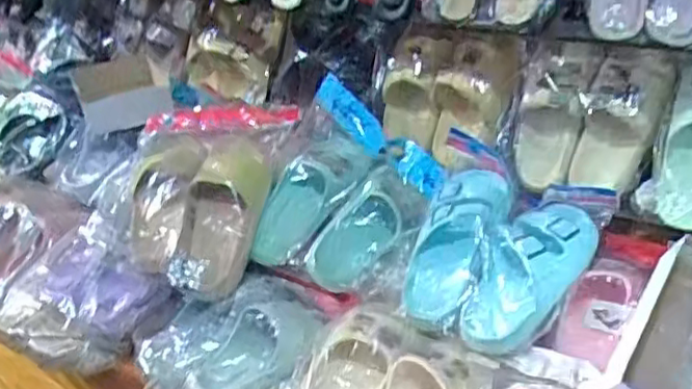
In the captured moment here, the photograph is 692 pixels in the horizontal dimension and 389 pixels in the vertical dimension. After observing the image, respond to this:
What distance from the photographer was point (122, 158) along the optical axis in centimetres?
125.9

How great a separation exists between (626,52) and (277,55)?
1.982 ft

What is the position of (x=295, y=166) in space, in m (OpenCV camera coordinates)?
(-0.074, -0.041, 1.029)

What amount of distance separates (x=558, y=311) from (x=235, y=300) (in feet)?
1.34

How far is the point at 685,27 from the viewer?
0.78 meters

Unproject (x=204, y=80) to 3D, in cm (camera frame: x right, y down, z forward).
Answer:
(-27.0, -21.6, 132.6)

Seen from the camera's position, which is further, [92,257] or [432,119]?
[432,119]

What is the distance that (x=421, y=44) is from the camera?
1059mm

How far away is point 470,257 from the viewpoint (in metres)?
0.90

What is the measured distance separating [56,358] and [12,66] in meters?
1.02

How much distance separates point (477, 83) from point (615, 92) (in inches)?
8.27

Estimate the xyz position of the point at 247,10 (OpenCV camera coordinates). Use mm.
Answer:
(-176, -328, 1248)

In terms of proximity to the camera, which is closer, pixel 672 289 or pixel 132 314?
pixel 672 289

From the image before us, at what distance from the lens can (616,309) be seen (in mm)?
881

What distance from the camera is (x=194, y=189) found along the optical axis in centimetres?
99.2

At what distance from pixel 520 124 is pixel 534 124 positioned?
0.065 ft

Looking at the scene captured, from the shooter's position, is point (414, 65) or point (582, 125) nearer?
point (582, 125)

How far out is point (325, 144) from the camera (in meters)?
1.12

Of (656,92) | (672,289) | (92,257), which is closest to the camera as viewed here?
(672,289)

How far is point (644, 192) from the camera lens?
35.83 inches

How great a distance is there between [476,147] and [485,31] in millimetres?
162

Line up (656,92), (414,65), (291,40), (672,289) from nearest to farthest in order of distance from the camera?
(672,289) → (656,92) → (414,65) → (291,40)

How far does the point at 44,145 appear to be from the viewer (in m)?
1.34
